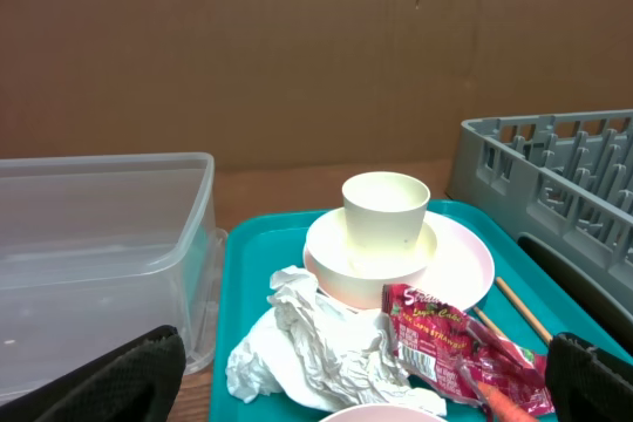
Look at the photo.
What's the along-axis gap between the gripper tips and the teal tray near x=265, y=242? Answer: ~28.9 cm
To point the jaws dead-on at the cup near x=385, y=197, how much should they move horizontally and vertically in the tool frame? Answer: 1.6 cm right and 6.7 cm down
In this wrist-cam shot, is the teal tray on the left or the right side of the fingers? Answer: Left
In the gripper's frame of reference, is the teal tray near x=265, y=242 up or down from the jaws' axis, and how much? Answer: 14.1 cm down
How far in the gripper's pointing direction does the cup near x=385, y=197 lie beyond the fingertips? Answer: ~24.3 cm
